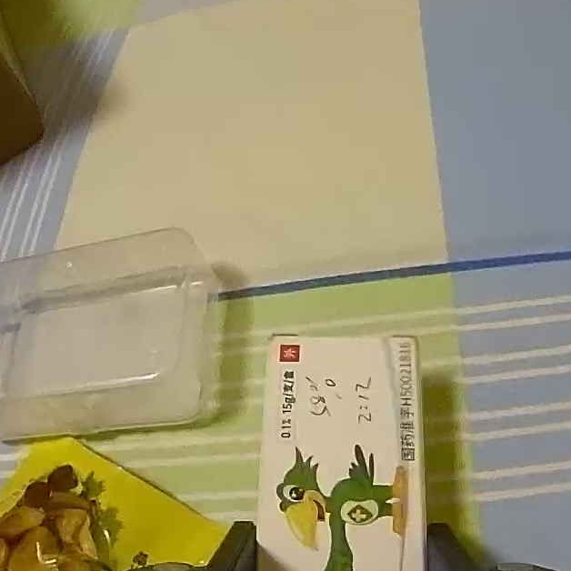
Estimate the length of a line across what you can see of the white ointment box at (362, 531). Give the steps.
Physical span ≈ 3.5 cm
Opposite edges: (255, 531), (426, 532)
Span in pixels = √((426 - 255)² + (532 - 531)²) = 171 px
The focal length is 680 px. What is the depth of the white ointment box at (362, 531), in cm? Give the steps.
Distance from the camera = focal length × physical span / span in pixels = 680 × 3.5 / 171 = 13.9 cm
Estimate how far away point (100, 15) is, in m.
0.313
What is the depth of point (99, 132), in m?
0.269
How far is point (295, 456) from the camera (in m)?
0.142
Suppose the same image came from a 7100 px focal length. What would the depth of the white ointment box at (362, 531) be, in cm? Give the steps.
Distance from the camera = focal length × physical span / span in pixels = 7100 × 3.5 / 171 = 145.3 cm
